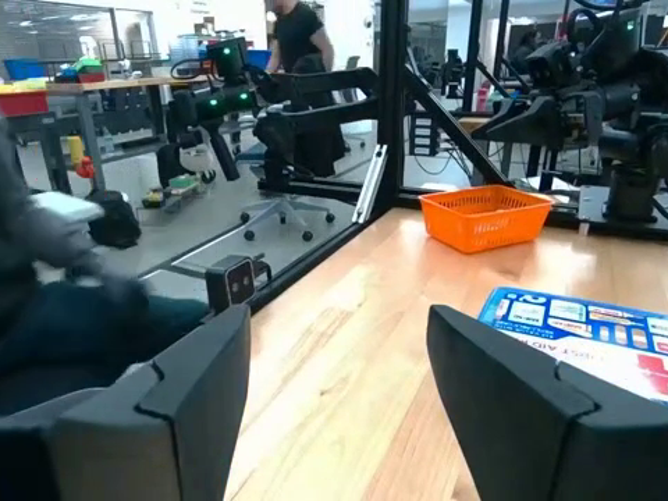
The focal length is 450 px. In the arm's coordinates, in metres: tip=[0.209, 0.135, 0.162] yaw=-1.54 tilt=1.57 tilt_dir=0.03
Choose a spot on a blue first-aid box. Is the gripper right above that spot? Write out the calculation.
Blue first-aid box: pixel (640, 348)
Spot straight below the gripper: below the image
Gap right in the image ≈ 0.228 m
Gap up in the image ≈ 0.183 m
Image right, in the arm's axes = (cos(yaw), sin(yaw)) = (cos(-1.54), sin(-1.54)) = (0.031, -1.000)
Image up, in the arm's axes = (-sin(yaw), cos(yaw)) = (1.000, 0.031)
Move = gap right × image right + gap up × image up = 0.228 × (0.031, -1.000) + 0.183 × (1.000, 0.031) = (0.190, -0.222) m
Target = tip + move = (0.209, 0.135) + (0.190, -0.222) = (0.399, -0.087) m
Distance to move = √(0.190² + (-0.222)²) = 0.292 m
Lined up (within 0.02 m)? 0.292 ≥ 0.02, so no
